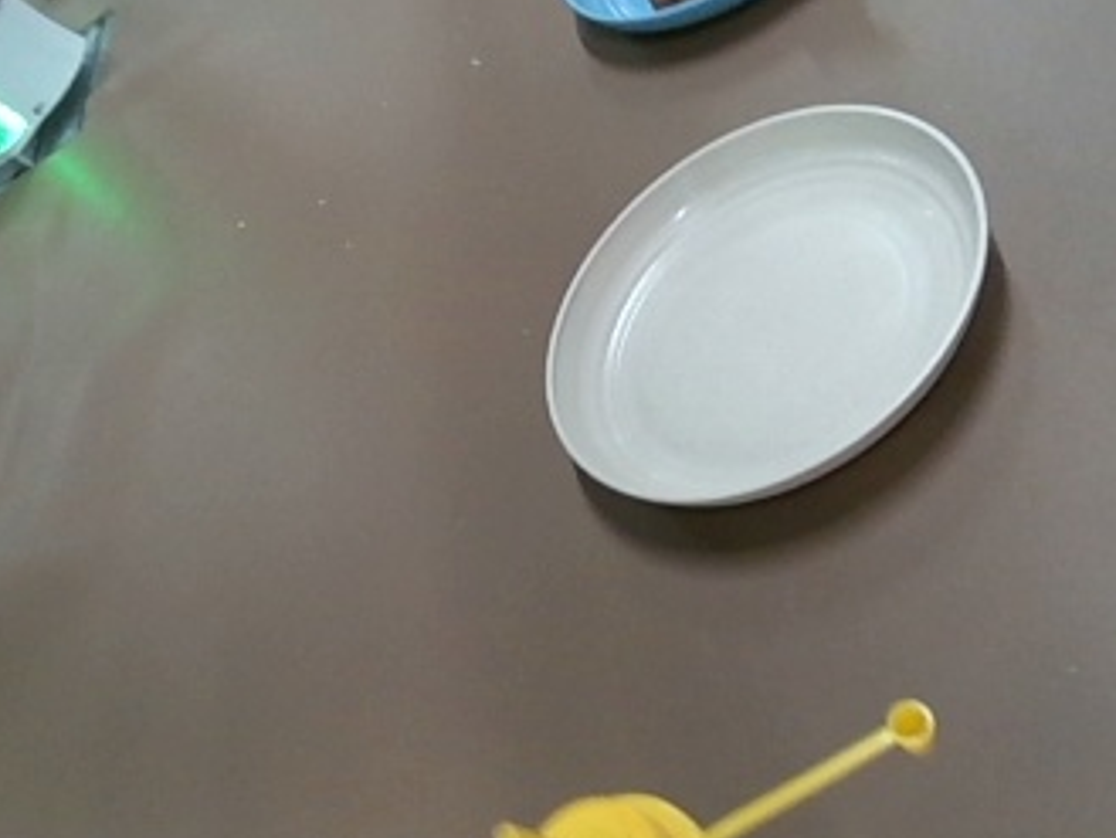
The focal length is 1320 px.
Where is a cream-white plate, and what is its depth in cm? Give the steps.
Position in the image: (775, 296)
Edge pixels: (564, 444), (973, 172)
Size in pixels = √((973 - 564)² + (444 - 172)²) = 491 px
Actual size ≈ 19.8 cm
Distance = focal length · actual size / size in pixels = 1320 · 19.8 / 491 = 53.2 cm
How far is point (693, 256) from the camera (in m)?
0.599
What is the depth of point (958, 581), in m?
0.452
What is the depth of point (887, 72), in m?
0.604
